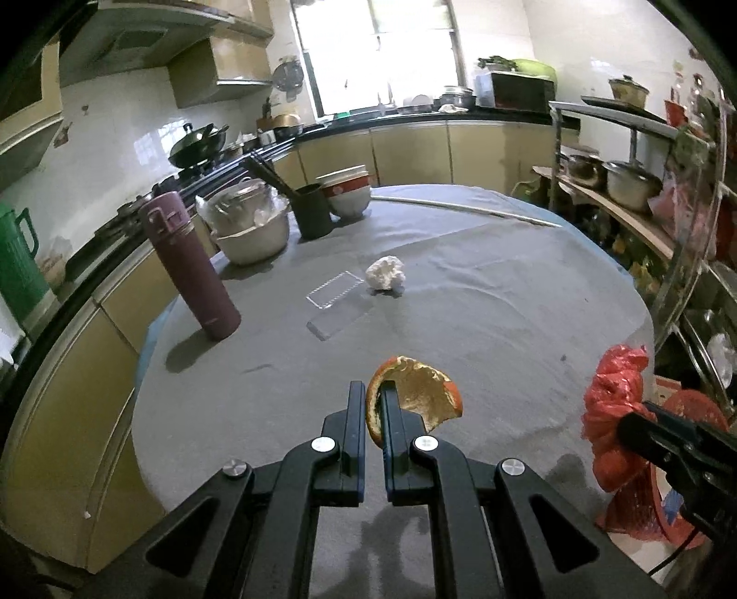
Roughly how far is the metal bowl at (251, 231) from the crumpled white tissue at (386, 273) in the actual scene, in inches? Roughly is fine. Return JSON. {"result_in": 11}
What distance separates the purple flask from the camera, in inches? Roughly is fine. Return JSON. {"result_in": 12}
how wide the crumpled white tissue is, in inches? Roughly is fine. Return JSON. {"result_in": 2}
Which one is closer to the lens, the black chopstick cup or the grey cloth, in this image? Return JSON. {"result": "grey cloth"}
